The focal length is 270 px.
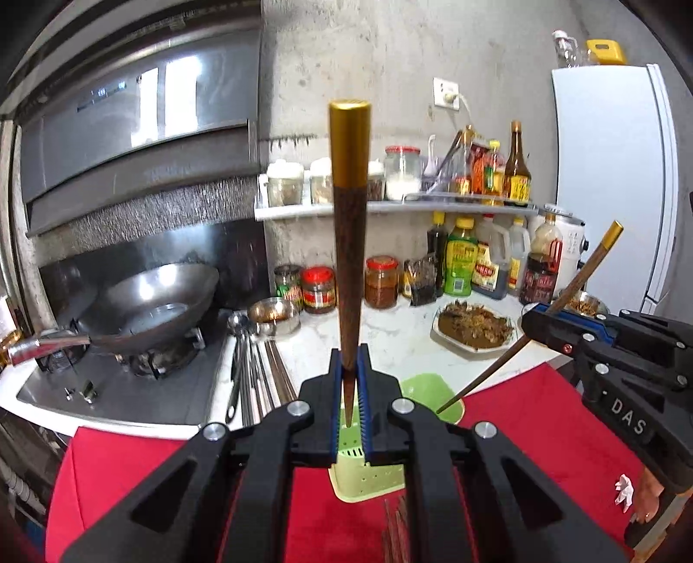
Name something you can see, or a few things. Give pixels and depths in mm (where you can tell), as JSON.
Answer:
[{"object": "gold cap", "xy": [350, 148], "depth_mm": 41}, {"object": "white fridge", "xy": [615, 182]}, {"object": "food plate", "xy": [472, 329], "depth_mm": 556}, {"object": "green utensil holder", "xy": [427, 388], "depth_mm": 295}, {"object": "wok", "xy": [152, 308], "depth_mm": 555}, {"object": "white counter", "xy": [390, 342], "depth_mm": 588}]

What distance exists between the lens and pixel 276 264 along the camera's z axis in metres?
0.701

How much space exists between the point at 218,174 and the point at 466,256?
27.71 inches

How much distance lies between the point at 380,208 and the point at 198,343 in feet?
1.643

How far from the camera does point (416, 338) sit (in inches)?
23.46

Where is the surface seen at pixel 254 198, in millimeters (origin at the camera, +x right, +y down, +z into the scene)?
(-230, -233, 614)

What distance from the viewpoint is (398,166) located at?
1.860 feet

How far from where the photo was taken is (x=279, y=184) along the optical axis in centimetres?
52.1

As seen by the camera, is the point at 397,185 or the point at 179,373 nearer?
the point at 179,373

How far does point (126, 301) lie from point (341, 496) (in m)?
0.650

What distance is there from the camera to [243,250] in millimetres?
660

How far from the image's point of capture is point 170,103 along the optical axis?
0.408m

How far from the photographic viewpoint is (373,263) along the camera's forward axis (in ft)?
2.254

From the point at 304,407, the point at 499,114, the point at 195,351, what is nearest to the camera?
the point at 304,407

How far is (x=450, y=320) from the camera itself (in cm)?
59.7

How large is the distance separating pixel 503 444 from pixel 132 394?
0.596 metres

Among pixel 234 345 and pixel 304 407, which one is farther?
pixel 234 345

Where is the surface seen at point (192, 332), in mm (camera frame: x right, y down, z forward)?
(-335, 89, 513)
